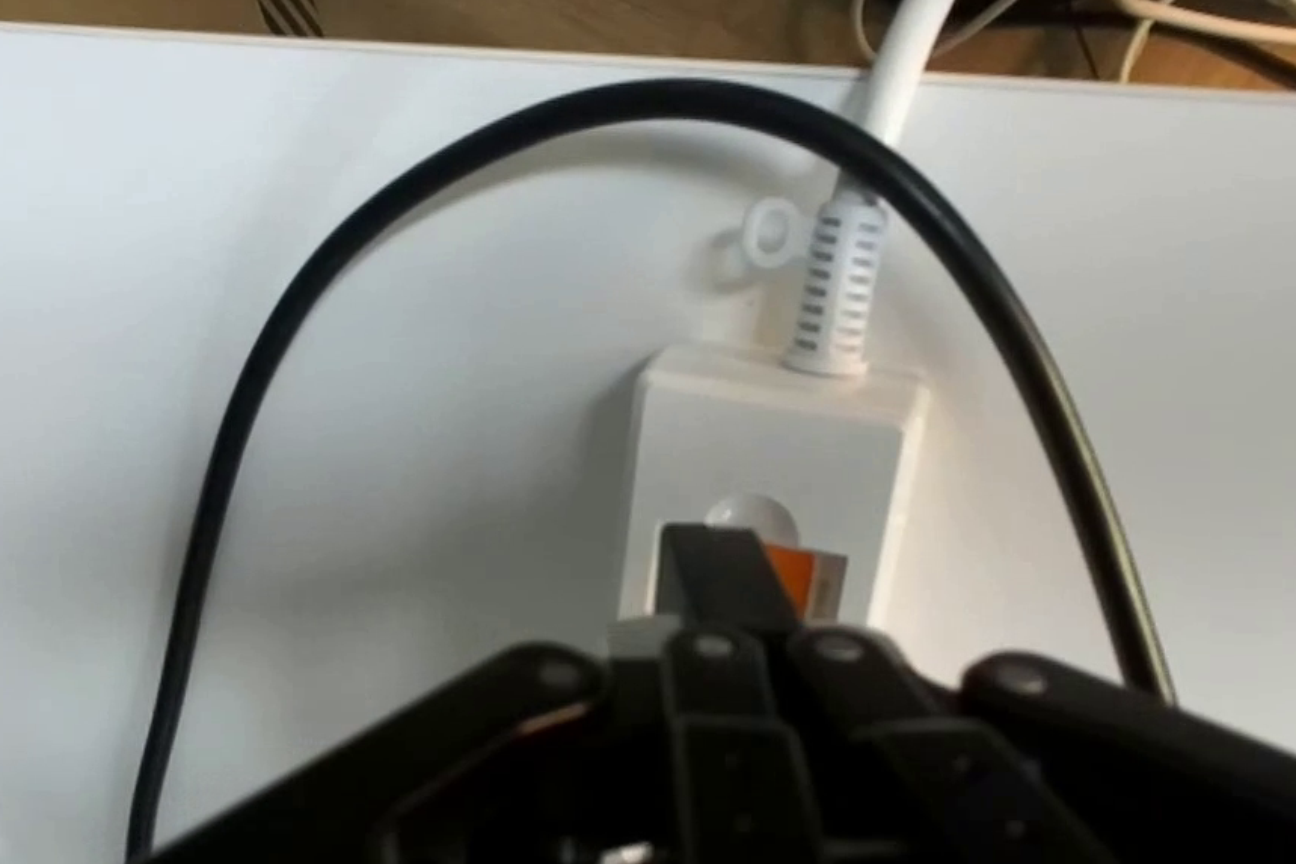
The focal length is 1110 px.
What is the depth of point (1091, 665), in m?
0.21
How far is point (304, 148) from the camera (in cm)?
24.5
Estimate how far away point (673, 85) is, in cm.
19.6
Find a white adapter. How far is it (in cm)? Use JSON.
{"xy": [774, 450], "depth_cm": 19.3}
